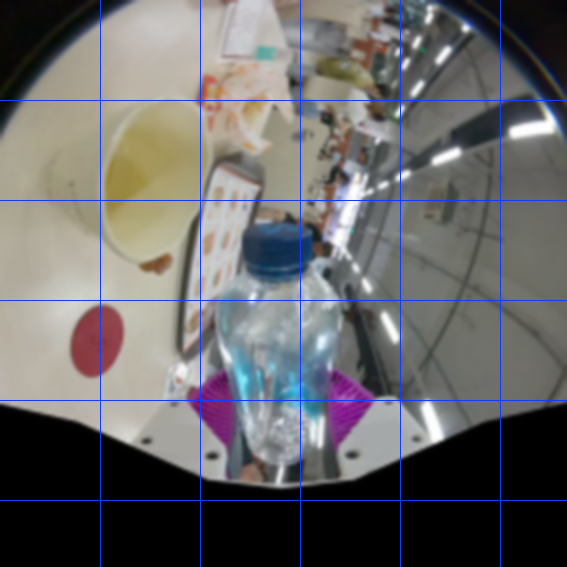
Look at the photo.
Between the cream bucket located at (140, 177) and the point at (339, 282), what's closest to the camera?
The cream bucket located at (140, 177)
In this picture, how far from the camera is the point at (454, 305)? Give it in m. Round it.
About 3.0 m
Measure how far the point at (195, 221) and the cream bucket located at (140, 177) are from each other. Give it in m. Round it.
About 0.2 m
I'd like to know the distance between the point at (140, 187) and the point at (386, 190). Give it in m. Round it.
About 8.0 m
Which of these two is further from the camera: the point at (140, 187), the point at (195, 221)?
The point at (195, 221)
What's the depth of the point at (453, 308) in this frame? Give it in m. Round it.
About 3.1 m
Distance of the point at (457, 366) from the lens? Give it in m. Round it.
About 2.5 m
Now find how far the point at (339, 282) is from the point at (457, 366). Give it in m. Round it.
About 5.9 m
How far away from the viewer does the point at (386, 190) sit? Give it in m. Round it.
About 6.7 m
